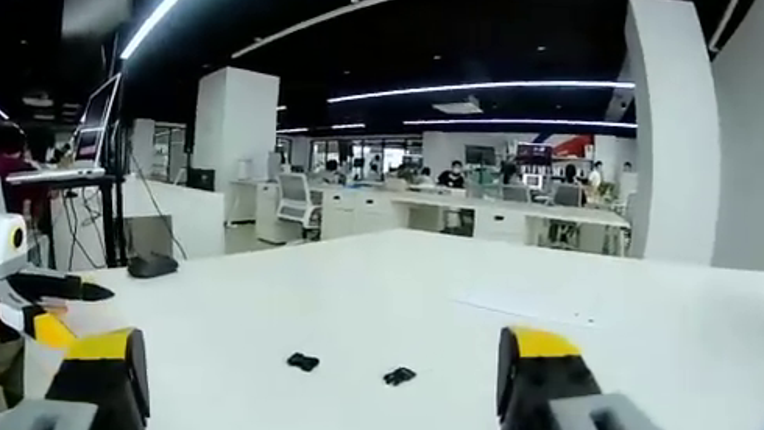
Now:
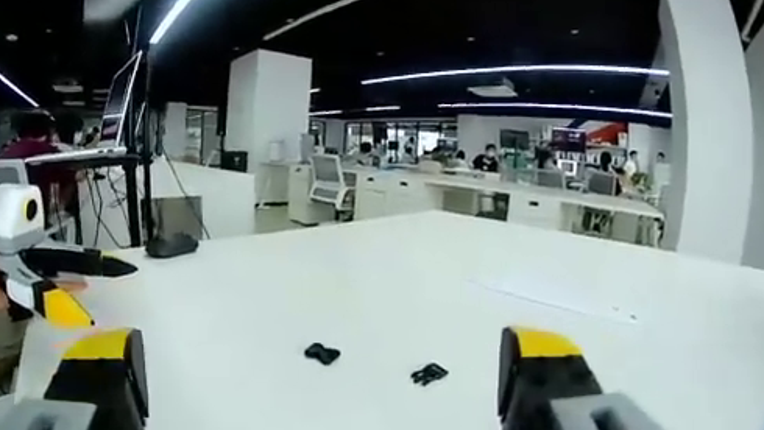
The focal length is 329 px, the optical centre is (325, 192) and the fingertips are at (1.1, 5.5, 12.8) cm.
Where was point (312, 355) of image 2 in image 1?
[294, 363]
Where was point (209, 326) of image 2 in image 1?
[196, 341]
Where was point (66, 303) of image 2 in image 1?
[54, 326]
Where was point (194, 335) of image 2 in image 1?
[182, 350]
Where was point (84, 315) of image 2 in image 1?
[71, 336]
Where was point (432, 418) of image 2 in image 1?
[406, 415]
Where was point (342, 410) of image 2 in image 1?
[324, 410]
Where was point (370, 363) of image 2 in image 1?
[346, 369]
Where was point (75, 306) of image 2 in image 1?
[63, 328]
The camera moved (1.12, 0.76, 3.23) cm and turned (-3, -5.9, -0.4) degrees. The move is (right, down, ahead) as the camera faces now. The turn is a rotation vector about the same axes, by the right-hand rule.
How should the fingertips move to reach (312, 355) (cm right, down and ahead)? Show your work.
In image 1: (294, 363)
Lens distortion: too large to triangulate
Estimated depth ≈ 28.6 cm
Right of the camera ≈ -1.2 cm
Down from the camera ≈ 15.5 cm
Offset = (right, down, depth) − fingertips = (-1.2, 15.5, 28.6) − (1.1, 5.5, 12.8) = (-2.3, 10.0, 15.8) cm
Between the fingers? no
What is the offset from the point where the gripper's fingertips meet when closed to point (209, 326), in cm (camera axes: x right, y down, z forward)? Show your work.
In image 1: (196, 341)
Lens distortion: too large to triangulate
Estimated depth ≈ 32.5 cm
Right of the camera ≈ -12.8 cm
Down from the camera ≈ 14.7 cm
Offset = (right, down, depth) − fingertips = (-12.8, 14.7, 32.5) − (1.1, 5.5, 12.8) = (-13.9, 9.2, 19.7) cm
Between the fingers? no
